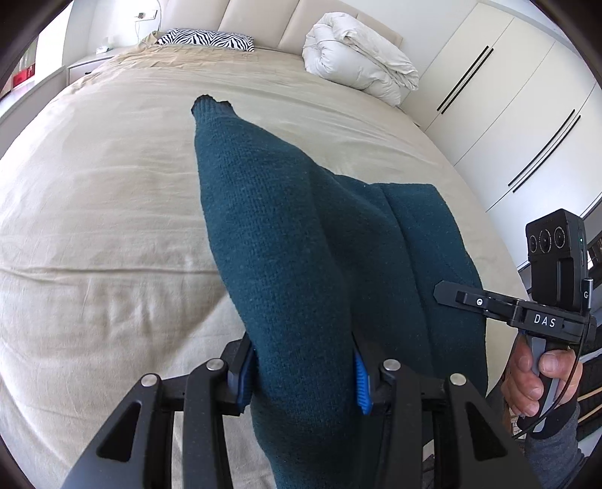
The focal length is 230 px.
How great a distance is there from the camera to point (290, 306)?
83mm

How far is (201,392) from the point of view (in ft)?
0.195

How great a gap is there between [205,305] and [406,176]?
577mm

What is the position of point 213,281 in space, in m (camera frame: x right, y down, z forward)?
(-0.083, 0.022, 0.207)

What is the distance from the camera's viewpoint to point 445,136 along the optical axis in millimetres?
1503

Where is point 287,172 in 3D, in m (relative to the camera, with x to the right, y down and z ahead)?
(-0.006, -0.040, 0.102)

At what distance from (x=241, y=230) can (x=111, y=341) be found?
0.167 metres

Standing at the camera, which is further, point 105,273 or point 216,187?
point 105,273

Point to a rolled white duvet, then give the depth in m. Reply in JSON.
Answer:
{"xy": [358, 64], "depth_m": 0.849}

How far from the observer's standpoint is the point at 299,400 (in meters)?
0.074

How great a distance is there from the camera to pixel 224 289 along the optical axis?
8.22 inches

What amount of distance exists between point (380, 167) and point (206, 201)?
498 millimetres

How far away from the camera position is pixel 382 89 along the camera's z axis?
1002 mm

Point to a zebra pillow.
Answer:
(207, 38)

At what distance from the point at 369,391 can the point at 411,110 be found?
2528 millimetres

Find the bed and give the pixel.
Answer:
(94, 226)

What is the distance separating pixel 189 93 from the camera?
0.393m

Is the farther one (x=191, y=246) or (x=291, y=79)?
(x=291, y=79)

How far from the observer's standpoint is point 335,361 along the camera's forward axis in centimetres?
7.9

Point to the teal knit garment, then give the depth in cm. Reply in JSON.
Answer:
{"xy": [271, 233], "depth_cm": 8.8}

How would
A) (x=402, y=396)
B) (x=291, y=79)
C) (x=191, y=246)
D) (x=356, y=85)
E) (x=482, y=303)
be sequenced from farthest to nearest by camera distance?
1. (x=356, y=85)
2. (x=291, y=79)
3. (x=191, y=246)
4. (x=482, y=303)
5. (x=402, y=396)
